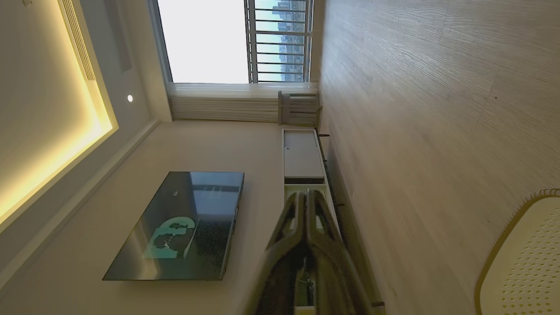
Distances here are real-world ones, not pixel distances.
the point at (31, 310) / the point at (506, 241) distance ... 2619 millimeters
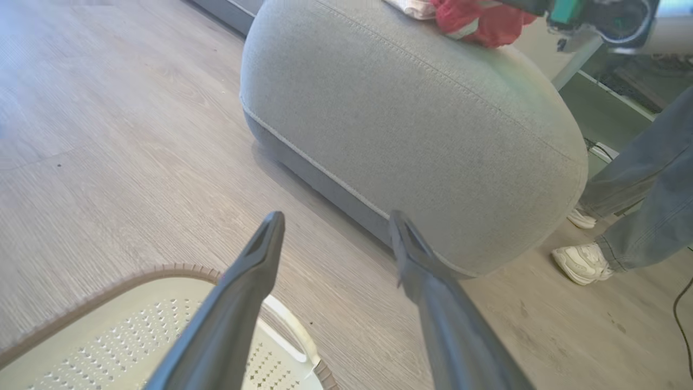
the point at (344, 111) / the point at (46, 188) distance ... 460 millimeters
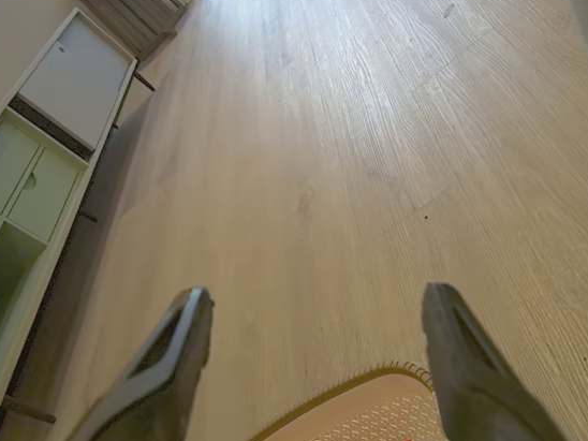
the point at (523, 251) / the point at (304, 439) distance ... 335 millimeters
